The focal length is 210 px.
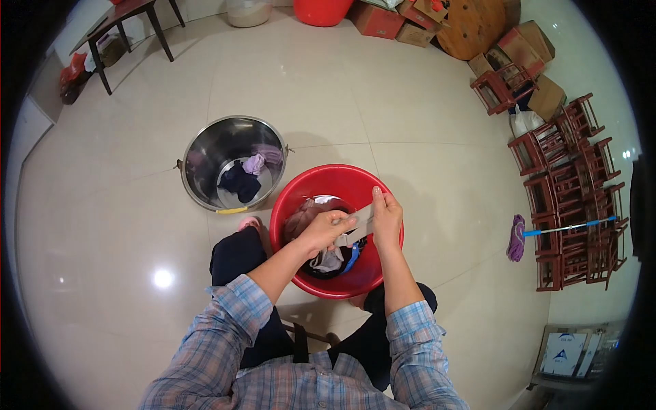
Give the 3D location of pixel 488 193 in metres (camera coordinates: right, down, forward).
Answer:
(1.262, -0.106, 1.281)

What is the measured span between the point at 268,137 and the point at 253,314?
51.6cm

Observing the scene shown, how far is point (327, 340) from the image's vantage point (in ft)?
2.361

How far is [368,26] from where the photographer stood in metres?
1.219

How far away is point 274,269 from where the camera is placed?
0.349m

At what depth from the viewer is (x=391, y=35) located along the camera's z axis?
133.2cm

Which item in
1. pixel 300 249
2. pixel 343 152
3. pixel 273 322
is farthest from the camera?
pixel 343 152

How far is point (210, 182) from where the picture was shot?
29.75 inches

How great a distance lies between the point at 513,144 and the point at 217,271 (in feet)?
8.405

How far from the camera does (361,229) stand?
0.418 m

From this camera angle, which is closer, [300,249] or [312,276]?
[300,249]

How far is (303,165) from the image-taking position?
0.954 m

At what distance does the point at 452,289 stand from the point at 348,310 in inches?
29.63

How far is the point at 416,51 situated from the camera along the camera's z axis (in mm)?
1479

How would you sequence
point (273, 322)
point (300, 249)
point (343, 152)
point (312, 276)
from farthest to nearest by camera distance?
1. point (343, 152)
2. point (312, 276)
3. point (273, 322)
4. point (300, 249)

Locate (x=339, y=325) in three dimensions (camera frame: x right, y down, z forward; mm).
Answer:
(58, 505, 794)

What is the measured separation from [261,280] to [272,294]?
3.1 centimetres

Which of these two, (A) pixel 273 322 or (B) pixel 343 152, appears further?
(B) pixel 343 152

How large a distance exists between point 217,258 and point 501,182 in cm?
203.0

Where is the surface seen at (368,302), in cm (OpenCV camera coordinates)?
(16.2, 37.0, 74.3)

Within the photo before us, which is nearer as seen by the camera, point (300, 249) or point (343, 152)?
point (300, 249)

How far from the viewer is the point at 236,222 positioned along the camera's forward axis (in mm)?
797

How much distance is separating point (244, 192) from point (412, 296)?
723mm
